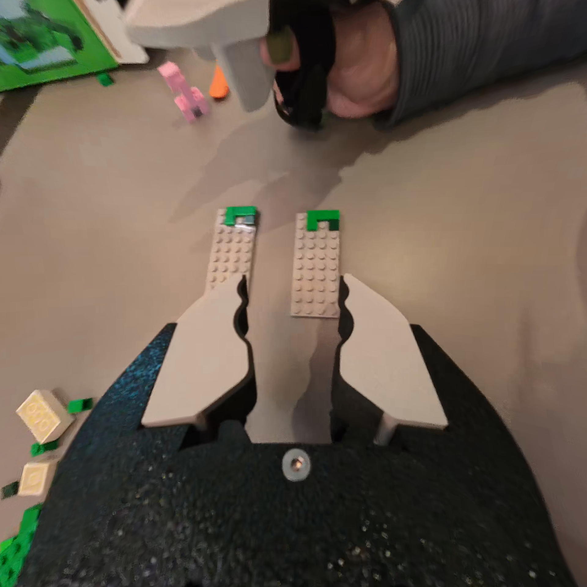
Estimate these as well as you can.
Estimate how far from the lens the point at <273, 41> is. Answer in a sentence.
The distance between the camera and the point at <273, 41> comes out to 0.112 m.

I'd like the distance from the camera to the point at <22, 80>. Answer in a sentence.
From the lens, the point at <22, 80> is about 0.271 m away.

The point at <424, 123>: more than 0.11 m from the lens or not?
Yes

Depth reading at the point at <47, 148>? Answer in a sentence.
The estimated depth of the point at <47, 148> from the camera is 0.250 m.

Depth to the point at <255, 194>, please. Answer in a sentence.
The distance between the camera and the point at <255, 194> comes out to 0.204 m.

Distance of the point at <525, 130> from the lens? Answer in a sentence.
The point at <525, 130> is at a depth of 0.188 m.

